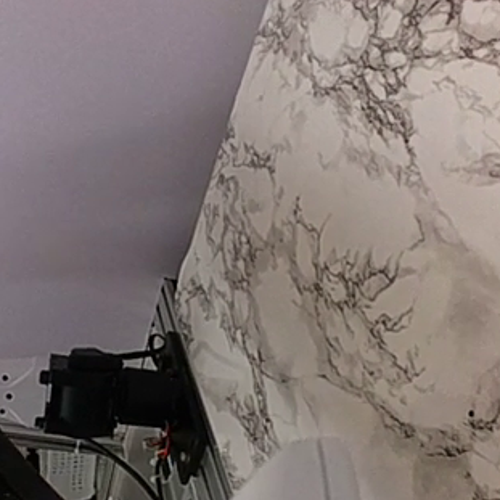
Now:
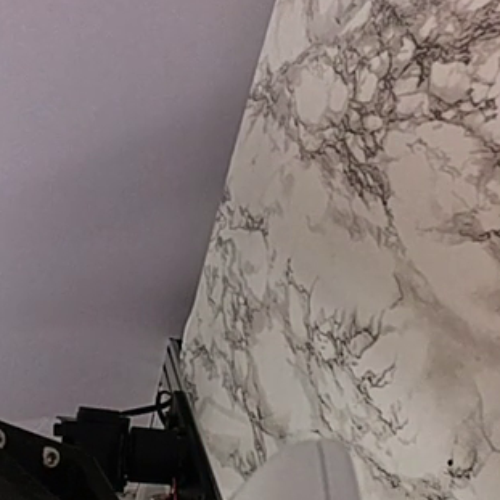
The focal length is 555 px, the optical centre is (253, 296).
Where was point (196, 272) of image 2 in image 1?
[195, 210]
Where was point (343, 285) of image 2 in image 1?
[357, 224]
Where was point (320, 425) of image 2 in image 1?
[327, 369]
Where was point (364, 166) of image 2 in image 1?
[384, 103]
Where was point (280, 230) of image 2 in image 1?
[289, 168]
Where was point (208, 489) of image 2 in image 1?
[202, 434]
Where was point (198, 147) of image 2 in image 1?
[202, 82]
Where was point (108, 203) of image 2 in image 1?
[107, 137]
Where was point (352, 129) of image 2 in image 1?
[372, 65]
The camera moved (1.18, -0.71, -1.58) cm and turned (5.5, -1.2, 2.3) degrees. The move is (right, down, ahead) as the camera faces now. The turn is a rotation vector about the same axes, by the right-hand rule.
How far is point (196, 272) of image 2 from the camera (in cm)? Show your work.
Match in image 1: (195, 210)
Lens distortion: small
Without the rotation = (195, 210) rotated by (-5.5, 1.2, -2.3) degrees = (205, 266)
Shift in x = 205 - 196 = 9 px, too small to triangulate
Depth by eye: about 73.8 cm
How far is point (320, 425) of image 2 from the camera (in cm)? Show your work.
Match in image 1: (327, 369)
Lens distortion: small
Without the rotation = (327, 369) rotated by (-5.5, 1.2, -2.3) degrees = (344, 421)
Shift in x = 344 - 320 = 24 px
Pixels from centre = 344 - 253 = 91 px
Depth = (focal length * move right - pixels from centre * move ahead) / shift = (555 * 1.18 - 91 * (-1.58)) / 24 = (654.9 - (-143.78)) / 24 = 798.68 / 24 = 33.3 cm
